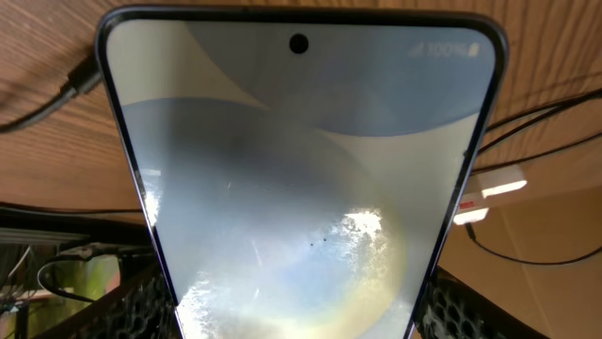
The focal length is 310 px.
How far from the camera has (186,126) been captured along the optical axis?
0.064m

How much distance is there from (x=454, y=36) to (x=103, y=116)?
0.608 ft

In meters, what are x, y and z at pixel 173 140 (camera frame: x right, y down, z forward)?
(-0.028, -0.006, 0.066)

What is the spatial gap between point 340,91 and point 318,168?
0.017 m

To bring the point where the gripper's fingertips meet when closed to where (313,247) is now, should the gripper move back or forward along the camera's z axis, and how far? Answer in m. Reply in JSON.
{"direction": "back", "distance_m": 0.017}

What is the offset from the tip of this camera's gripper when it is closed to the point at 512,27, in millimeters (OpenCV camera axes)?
(110, -107, 62)

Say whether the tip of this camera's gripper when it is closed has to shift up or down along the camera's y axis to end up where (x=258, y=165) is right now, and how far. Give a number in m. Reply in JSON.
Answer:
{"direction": "up", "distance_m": 0.035}

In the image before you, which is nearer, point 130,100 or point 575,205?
point 130,100

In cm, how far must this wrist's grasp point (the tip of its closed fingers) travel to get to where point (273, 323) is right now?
1.6

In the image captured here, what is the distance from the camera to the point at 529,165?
42.0cm

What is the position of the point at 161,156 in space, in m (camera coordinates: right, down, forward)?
(-0.031, -0.003, 0.067)

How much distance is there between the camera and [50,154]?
203 millimetres

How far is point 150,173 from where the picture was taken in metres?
0.070

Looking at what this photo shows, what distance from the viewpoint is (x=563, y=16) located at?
0.155 meters

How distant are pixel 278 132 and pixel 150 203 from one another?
0.037m

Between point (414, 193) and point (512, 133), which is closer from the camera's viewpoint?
point (414, 193)

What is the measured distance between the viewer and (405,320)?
0.289ft

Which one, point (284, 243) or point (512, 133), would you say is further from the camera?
point (512, 133)

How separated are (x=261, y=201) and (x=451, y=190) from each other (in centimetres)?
4.3

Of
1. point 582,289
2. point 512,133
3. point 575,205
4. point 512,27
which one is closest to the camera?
point 512,27

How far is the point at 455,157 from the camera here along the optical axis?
6.5 centimetres

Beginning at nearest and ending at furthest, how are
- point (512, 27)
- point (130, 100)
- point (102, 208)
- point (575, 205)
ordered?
1. point (130, 100)
2. point (512, 27)
3. point (102, 208)
4. point (575, 205)

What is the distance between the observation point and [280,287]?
8.6 centimetres

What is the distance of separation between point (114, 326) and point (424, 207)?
0.238 feet

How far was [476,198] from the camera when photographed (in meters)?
0.406

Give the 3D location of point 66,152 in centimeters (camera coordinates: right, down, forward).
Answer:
(-15.9, -1.2, 20.4)
